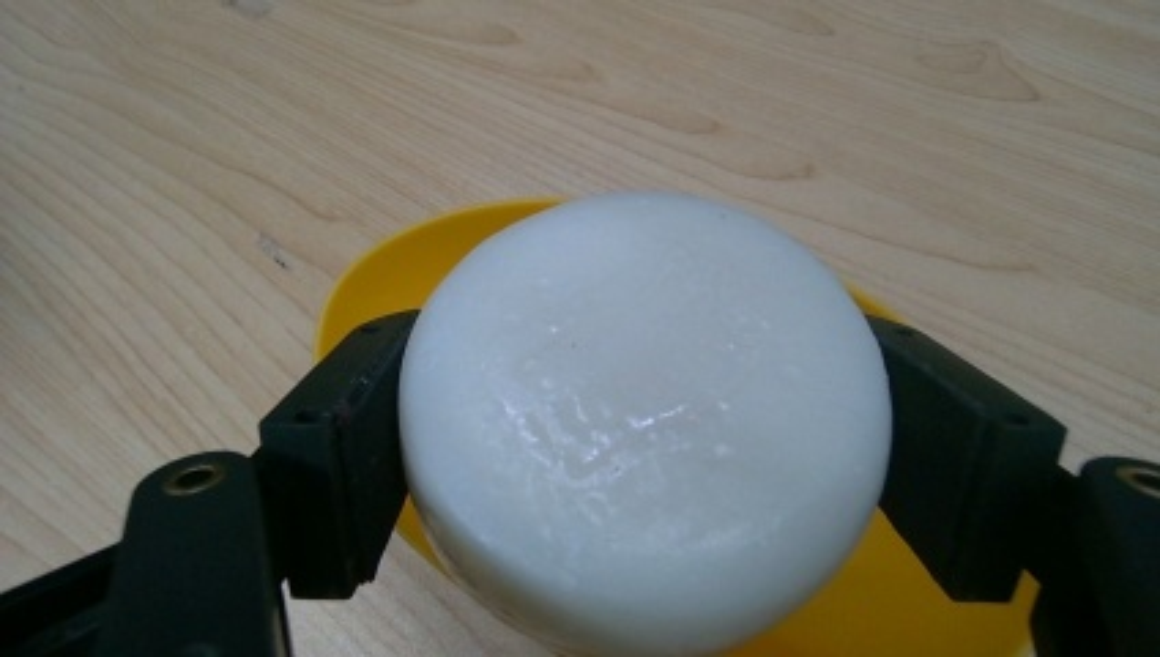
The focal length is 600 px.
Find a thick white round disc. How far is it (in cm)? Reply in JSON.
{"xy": [647, 395], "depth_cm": 7.1}
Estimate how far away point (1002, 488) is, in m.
0.07
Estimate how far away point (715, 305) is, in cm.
7.6
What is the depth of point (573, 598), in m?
0.06
